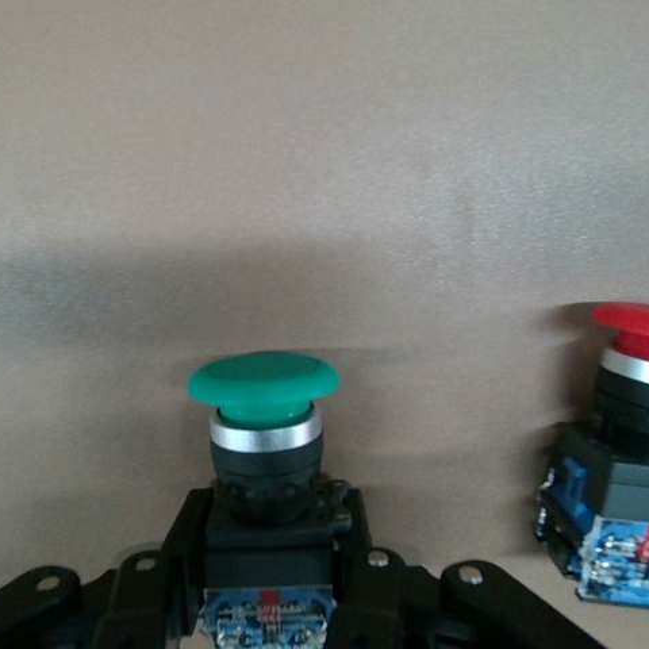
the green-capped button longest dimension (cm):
3.6
